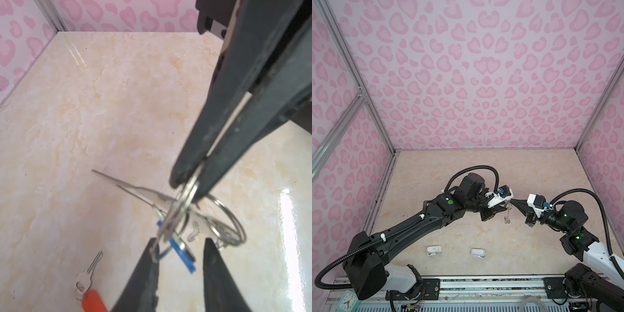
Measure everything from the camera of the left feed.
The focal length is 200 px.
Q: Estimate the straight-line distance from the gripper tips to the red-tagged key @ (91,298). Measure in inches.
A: ~10.5 inches
